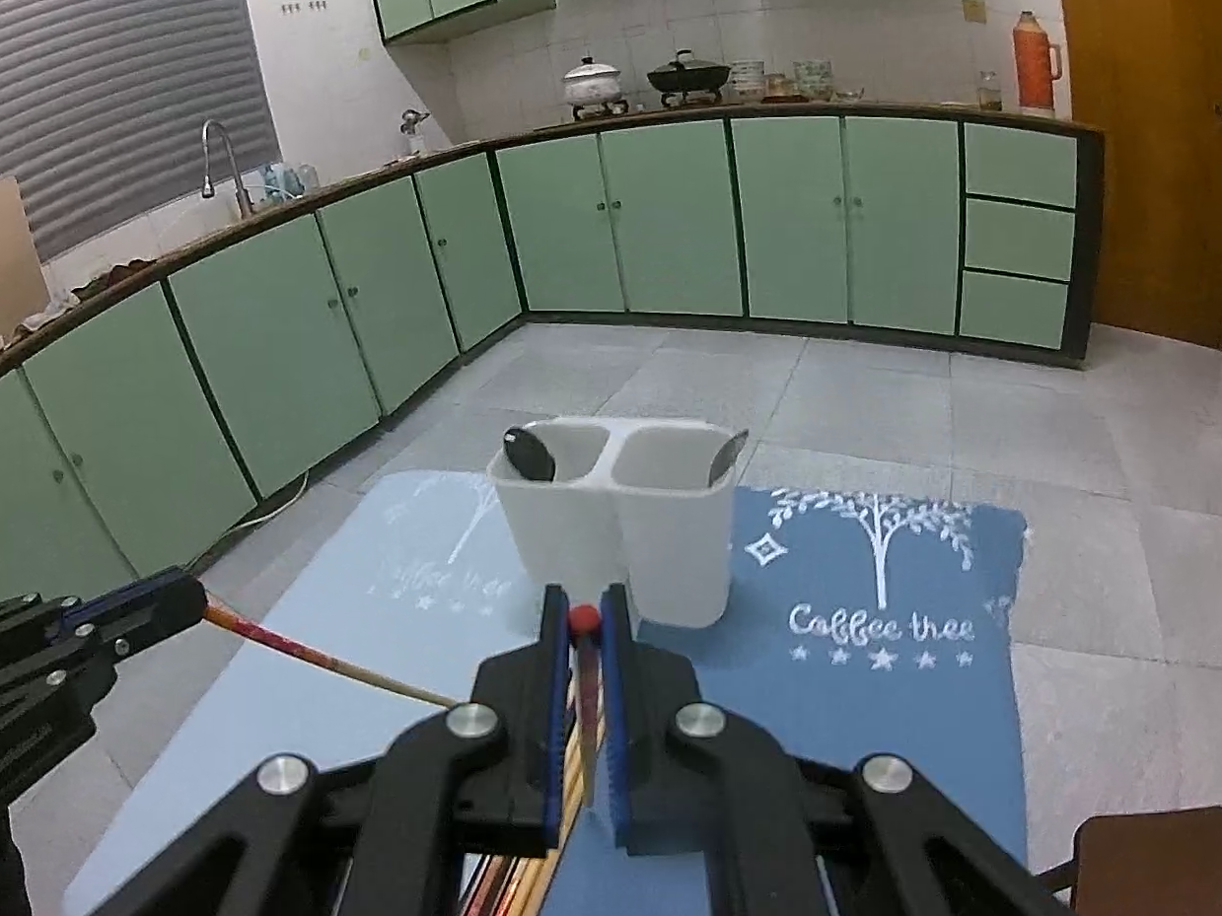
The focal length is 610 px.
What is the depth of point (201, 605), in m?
0.174
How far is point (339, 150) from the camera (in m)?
2.111
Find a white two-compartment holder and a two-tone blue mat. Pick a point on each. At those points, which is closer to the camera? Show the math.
White two-compartment holder: pixel (626, 532), depth ≈ 37.0 cm
Two-tone blue mat: pixel (878, 700), depth ≈ 31.9 cm
Depths: 31.9 < 37.0
Answer: two-tone blue mat
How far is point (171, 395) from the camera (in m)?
1.267
